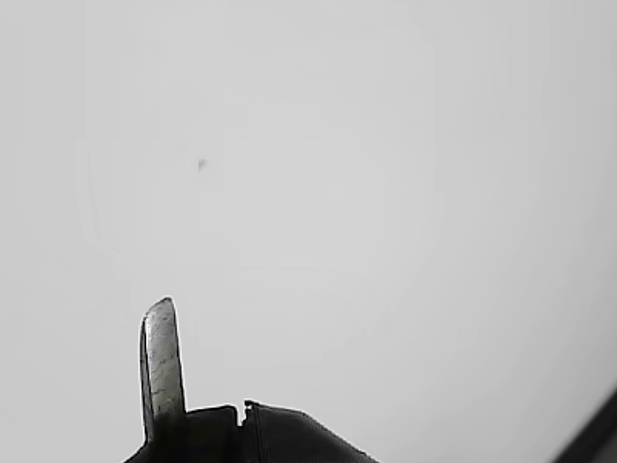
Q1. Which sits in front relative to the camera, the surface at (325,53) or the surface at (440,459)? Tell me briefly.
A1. The surface at (325,53), I think.

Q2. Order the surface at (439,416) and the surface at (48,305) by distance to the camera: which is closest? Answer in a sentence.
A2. It's the surface at (48,305).

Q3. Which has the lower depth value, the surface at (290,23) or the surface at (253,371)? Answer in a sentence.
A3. The surface at (290,23) is nearer.

